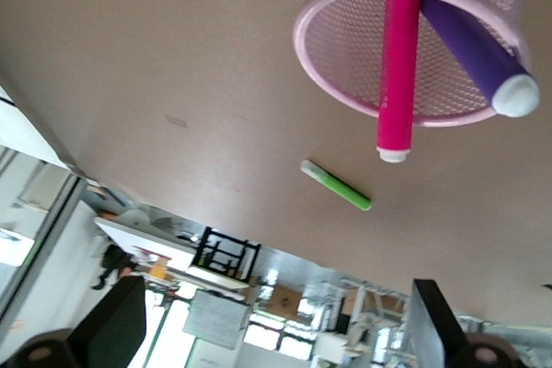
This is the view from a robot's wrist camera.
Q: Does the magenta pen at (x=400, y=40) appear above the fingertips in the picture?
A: Yes.
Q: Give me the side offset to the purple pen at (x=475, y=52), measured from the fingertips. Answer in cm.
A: 6.3 cm to the right.
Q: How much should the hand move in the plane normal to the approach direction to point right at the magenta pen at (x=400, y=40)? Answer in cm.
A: Shift 4.2 cm to the right and 8.9 cm up.
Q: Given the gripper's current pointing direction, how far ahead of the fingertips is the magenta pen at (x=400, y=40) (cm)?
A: 1.0 cm in the pointing direction.
